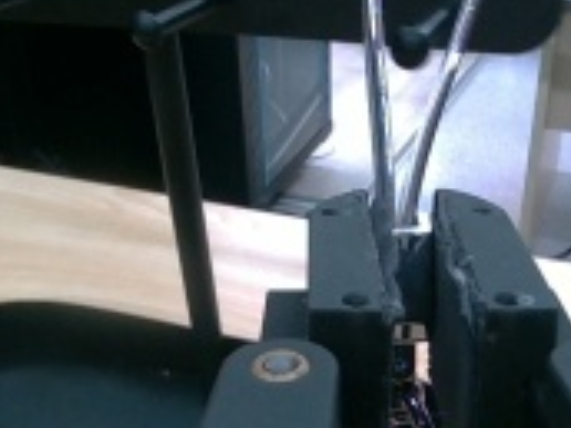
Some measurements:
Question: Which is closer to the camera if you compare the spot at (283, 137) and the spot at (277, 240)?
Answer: the spot at (277, 240)

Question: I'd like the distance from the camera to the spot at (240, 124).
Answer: Maybe 153.7 cm.

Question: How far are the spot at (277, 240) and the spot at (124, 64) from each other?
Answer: Roughly 106.4 cm in a straight line.

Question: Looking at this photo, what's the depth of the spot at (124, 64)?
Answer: 142.2 cm or so.

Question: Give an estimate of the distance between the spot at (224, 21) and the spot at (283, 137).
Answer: It's about 165.6 cm.

